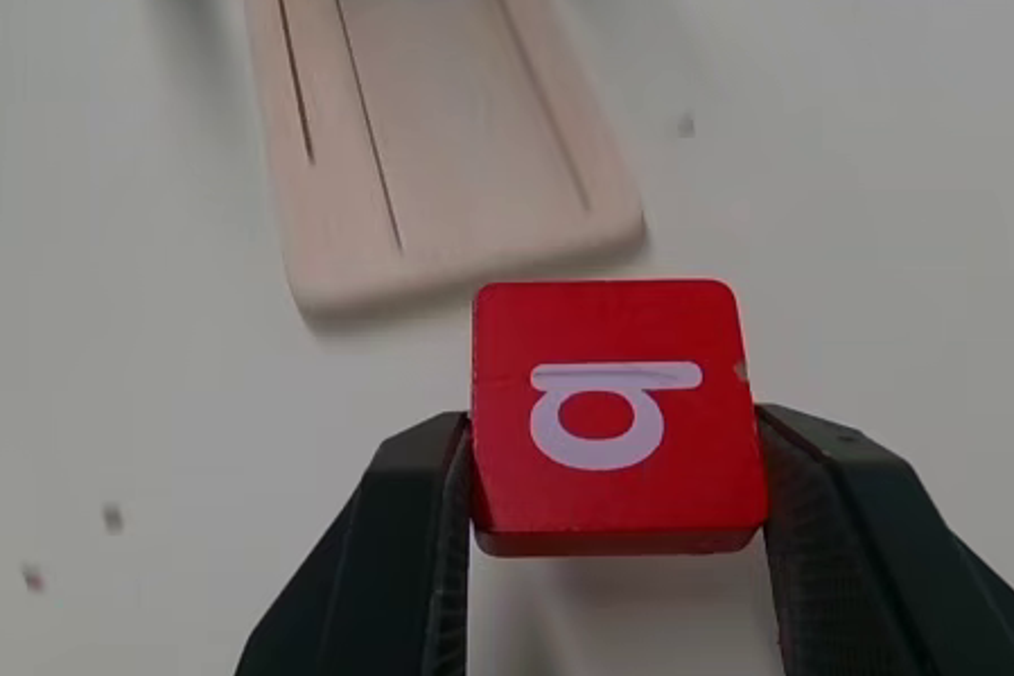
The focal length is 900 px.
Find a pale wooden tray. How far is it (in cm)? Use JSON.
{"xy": [446, 150], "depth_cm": 16.6}
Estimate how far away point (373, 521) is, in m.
0.073
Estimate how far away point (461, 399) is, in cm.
14.3
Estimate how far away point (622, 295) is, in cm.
10.4
